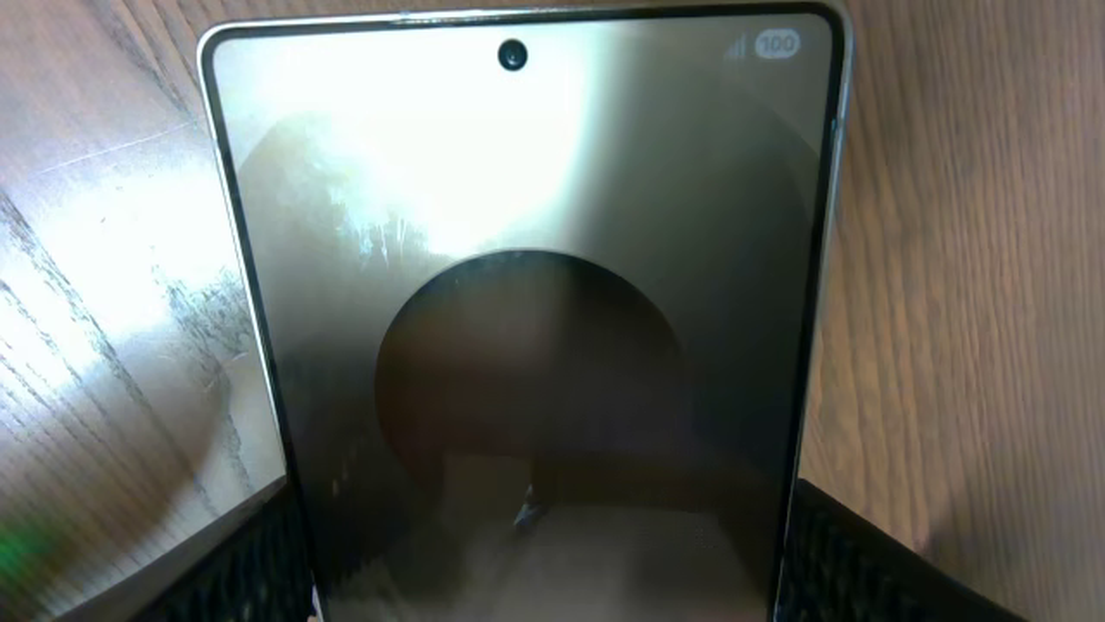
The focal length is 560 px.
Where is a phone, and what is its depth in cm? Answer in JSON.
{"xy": [530, 182], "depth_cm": 6.7}
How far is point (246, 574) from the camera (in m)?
0.069
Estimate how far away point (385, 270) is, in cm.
7.1
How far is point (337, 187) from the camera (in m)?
0.068
